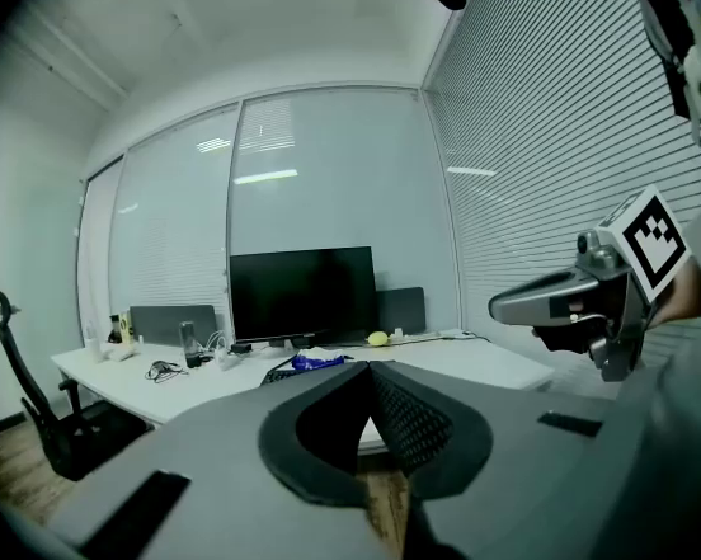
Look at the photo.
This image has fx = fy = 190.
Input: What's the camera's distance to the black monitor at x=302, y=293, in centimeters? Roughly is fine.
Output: 80
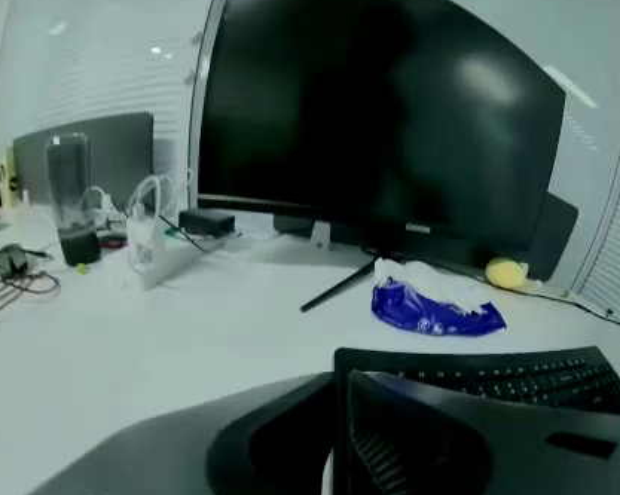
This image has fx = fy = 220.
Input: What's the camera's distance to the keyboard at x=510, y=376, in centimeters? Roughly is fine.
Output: 14
